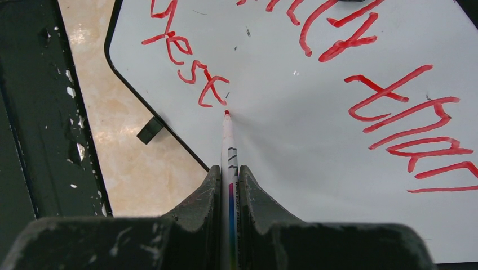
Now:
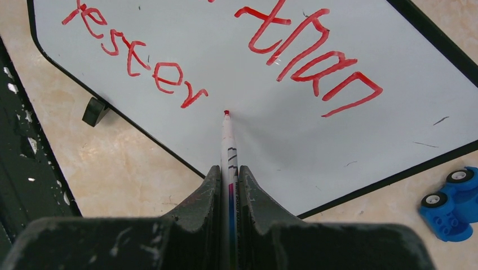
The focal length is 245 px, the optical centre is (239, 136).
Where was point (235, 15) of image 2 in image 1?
[345, 80]
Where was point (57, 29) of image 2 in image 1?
[134, 46]
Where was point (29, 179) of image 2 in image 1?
[71, 185]
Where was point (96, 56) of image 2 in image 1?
[167, 79]
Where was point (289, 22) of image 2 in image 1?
[406, 100]
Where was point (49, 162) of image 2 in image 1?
[94, 171]
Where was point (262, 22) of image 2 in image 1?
[374, 93]
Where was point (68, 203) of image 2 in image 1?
[105, 215]
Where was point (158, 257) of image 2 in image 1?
on the gripper
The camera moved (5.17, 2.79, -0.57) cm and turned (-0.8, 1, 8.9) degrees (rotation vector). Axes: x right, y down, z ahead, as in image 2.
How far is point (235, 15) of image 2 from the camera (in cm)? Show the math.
Same point in image 1: (345, 80)
Lens distortion: small
With the camera's turn undone = (345, 80) rotated by (0.8, -1, -8.9) degrees = (330, 61)
Parallax in x = 330 - 235 = 95 px
Pixels from centre = 330 - 239 = 91 px
Depth = (focal length × move right - pixels from centre × move ahead) / parallax = (245 × 5.17 - 91 × (-0.57)) / 95 = (1266.65 - (-51.87)) / 95 = 1318.52 / 95 = 13.9 cm
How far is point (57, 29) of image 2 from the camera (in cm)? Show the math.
Same point in image 1: (134, 46)
Lens distortion: small
With the camera's turn undone = (134, 46) rotated by (0.8, -1, -8.9) degrees = (115, 59)
Parallax in x = 115 - 57 = 58 px
Pixels from centre = 115 - 239 = -124 px
Depth = (focal length × move right - pixels from centre × move ahead) / parallax = (245 × 5.17 - (-124) × (-0.57)) / 58 = (1266.65 - 70.68) / 58 = 1195.97 / 58 = 20.6 cm
